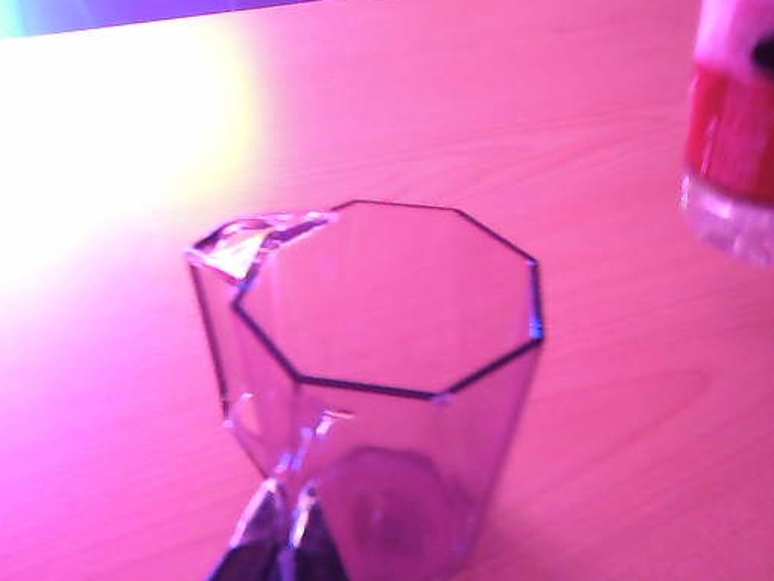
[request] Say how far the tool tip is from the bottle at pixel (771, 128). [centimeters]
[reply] 22.9
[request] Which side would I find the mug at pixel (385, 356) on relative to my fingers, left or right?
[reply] right
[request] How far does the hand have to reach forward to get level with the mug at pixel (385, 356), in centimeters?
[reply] 12.3
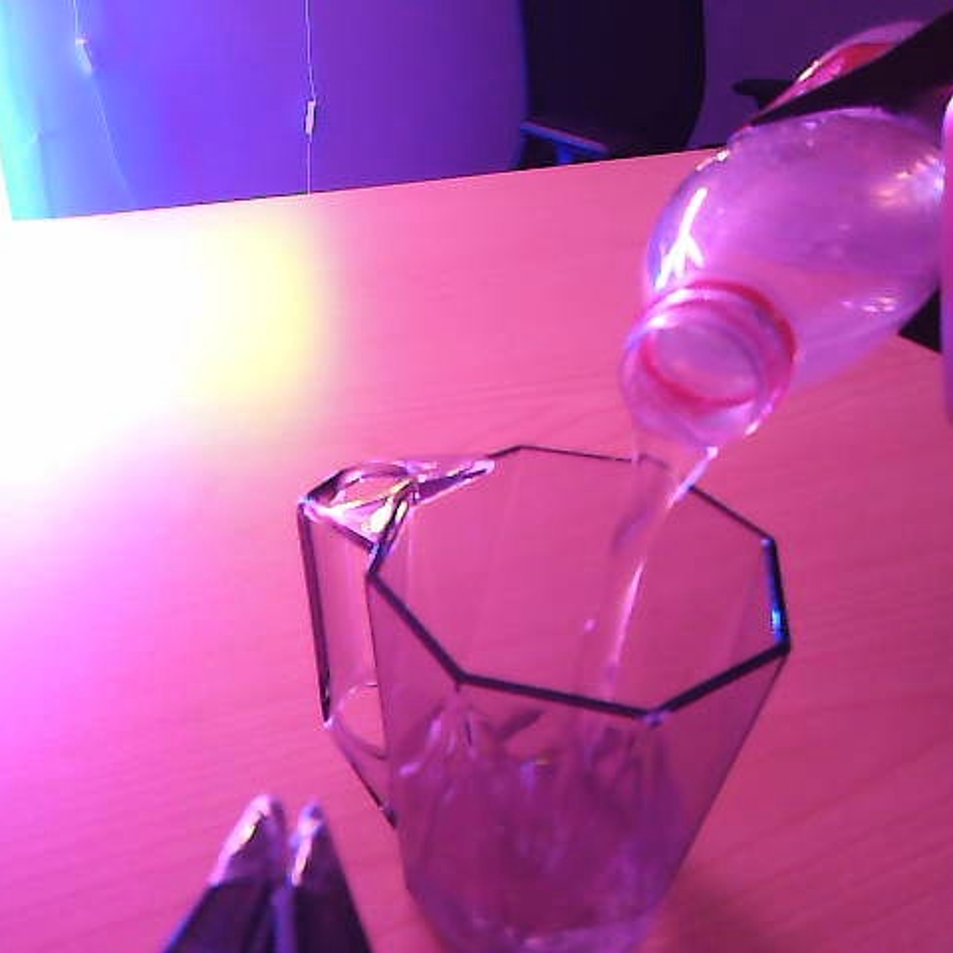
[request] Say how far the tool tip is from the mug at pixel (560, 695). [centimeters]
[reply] 6.6
